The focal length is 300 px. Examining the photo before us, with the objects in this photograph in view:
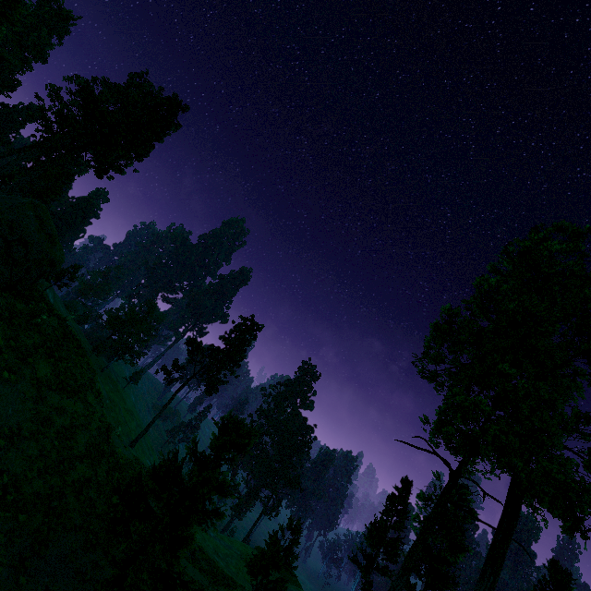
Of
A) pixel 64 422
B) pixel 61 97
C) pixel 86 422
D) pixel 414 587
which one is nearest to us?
pixel 64 422

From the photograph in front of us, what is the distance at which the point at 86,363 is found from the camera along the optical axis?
16.8 m

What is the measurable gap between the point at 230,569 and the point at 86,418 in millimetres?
29220

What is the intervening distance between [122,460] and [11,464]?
11.3 m

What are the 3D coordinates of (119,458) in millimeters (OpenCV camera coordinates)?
(-11888, 11014, 19969)

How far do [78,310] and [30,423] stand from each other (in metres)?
70.6

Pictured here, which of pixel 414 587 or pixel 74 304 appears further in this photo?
pixel 74 304

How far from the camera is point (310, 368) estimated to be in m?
79.1

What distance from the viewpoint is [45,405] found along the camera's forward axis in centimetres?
1291

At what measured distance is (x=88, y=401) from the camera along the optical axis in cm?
1595

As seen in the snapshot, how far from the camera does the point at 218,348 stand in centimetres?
4766

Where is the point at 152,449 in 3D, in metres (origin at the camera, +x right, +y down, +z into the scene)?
(-28.59, 30.81, 59.22)

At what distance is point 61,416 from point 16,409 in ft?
8.07

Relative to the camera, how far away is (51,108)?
43.2 meters

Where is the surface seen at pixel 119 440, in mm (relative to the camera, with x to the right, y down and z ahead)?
(-18185, 14939, 30547)

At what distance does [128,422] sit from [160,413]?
483 inches

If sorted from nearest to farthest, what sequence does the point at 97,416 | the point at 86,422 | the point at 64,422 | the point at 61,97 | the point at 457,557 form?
the point at 64,422 < the point at 86,422 < the point at 97,416 < the point at 457,557 < the point at 61,97

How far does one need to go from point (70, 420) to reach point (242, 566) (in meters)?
34.2

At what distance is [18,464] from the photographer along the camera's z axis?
10961 millimetres

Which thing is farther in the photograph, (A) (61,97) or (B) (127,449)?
(A) (61,97)

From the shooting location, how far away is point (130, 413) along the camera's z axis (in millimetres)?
50375

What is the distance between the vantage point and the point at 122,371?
7956 centimetres
